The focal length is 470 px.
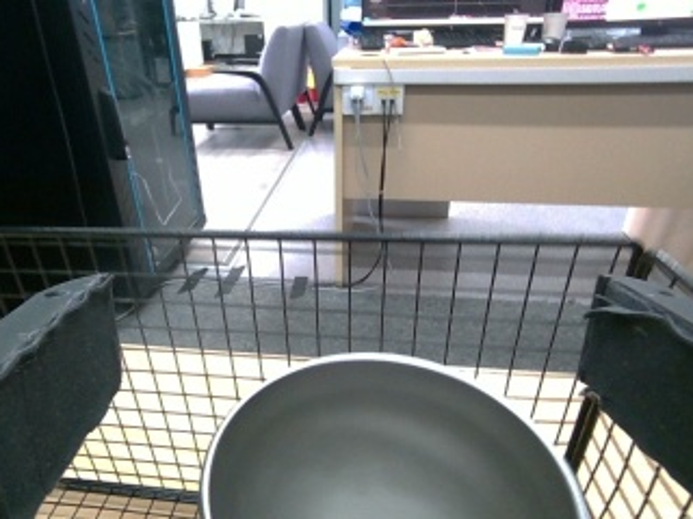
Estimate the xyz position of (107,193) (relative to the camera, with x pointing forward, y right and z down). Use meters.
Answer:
(1.210, -0.642, -0.177)

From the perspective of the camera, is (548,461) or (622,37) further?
(622,37)

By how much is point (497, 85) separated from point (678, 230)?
924mm

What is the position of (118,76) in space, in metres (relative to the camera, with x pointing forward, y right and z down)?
(1.311, -0.664, -0.532)

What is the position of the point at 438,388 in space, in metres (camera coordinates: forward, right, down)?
(0.142, 0.027, 0.038)

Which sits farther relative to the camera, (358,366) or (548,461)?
(358,366)

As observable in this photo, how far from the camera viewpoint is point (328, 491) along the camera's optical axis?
0.143 meters

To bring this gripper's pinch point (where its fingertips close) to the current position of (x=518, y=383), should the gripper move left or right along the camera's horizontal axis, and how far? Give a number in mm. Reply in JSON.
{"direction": "right", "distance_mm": 118}

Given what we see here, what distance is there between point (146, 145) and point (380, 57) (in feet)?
2.626

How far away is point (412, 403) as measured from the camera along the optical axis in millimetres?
145

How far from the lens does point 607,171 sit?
142.0 centimetres

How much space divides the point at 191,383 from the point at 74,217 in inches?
41.95

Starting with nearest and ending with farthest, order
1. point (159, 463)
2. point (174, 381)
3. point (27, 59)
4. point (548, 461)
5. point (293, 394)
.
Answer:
point (548, 461)
point (293, 394)
point (159, 463)
point (174, 381)
point (27, 59)

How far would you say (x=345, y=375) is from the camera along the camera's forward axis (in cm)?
14.5

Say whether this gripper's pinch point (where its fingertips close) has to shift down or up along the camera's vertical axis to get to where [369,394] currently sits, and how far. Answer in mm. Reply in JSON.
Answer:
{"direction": "down", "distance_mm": 36}

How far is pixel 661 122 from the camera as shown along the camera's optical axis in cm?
135.1

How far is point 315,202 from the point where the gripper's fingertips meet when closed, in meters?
2.155

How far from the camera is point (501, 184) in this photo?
57.05 inches

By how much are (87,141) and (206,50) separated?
13.191 ft

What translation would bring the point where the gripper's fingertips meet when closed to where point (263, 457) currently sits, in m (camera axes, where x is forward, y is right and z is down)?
(0.022, -0.024, 0.051)

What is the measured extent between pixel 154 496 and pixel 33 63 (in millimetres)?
1140

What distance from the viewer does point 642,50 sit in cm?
136.5

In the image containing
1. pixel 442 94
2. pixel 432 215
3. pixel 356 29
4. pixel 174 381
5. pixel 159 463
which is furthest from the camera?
pixel 432 215

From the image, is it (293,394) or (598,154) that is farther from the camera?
(598,154)

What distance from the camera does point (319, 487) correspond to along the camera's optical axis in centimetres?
14.4

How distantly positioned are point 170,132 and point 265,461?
5.761ft

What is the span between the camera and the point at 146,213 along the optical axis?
1.507 metres
